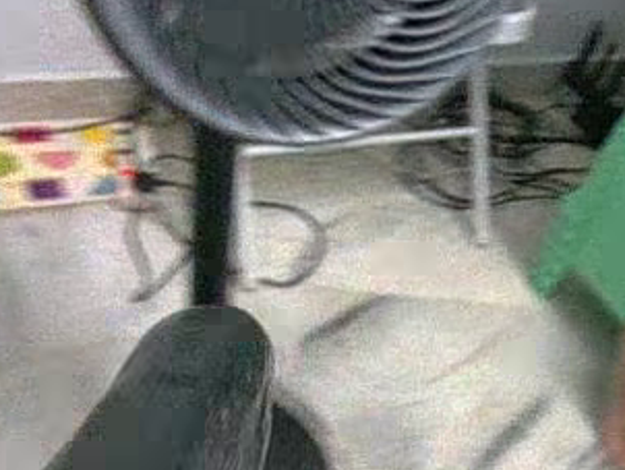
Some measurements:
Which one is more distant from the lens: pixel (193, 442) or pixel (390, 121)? Pixel (390, 121).
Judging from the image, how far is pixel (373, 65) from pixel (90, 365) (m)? Roughly 0.616m.
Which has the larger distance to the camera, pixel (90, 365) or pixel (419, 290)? Pixel (419, 290).
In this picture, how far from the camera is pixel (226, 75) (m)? Roughly 0.452m.
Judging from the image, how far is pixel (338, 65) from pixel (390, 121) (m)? Roughly 0.046m.
